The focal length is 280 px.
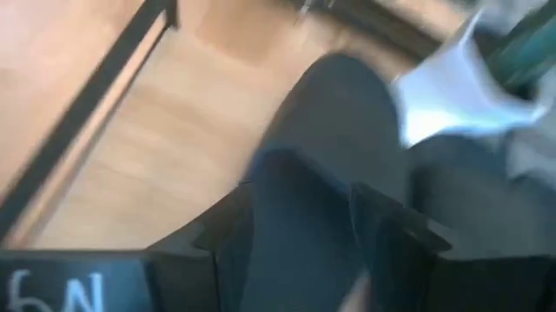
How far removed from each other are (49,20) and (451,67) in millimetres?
467

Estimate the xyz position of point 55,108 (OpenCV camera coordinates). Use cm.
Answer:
(-23.5, -5.0, 29.6)

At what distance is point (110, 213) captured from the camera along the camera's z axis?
0.926 feet

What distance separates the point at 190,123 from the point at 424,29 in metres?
0.458

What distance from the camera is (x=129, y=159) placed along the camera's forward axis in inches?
11.92

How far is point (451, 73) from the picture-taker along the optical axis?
1.077 feet

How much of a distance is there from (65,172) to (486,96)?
1.472 ft

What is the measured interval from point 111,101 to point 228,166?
0.149 meters

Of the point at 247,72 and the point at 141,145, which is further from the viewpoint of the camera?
the point at 247,72

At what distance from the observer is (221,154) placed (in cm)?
33.5

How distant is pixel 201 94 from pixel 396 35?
1.115ft

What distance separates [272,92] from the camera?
1.251ft

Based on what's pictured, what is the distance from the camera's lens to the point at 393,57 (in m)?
0.474

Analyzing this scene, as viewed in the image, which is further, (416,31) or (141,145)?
(416,31)

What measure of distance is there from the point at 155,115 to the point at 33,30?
0.530 feet

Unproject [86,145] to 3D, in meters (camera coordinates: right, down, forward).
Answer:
(-0.200, -0.011, 0.294)

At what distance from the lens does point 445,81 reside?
0.338 meters

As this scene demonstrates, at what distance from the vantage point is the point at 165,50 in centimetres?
35.3

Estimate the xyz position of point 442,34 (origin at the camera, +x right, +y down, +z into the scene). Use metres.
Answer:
(0.314, -0.231, 0.532)

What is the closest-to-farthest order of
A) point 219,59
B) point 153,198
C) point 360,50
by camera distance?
point 153,198 < point 219,59 < point 360,50

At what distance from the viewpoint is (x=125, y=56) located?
33.4cm

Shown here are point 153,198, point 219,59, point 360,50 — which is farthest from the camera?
point 360,50
